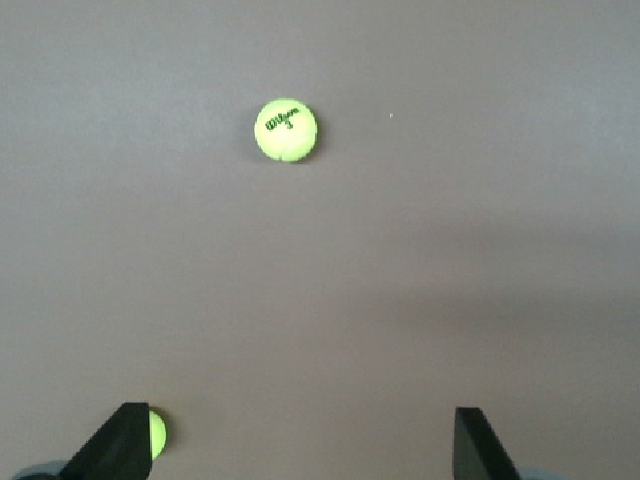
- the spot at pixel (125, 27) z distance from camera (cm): 60.4
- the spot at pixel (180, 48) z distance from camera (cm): 60.5
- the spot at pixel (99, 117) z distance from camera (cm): 62.1
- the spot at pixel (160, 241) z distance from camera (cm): 64.2
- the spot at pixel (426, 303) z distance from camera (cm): 64.0
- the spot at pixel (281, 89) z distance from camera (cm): 60.8
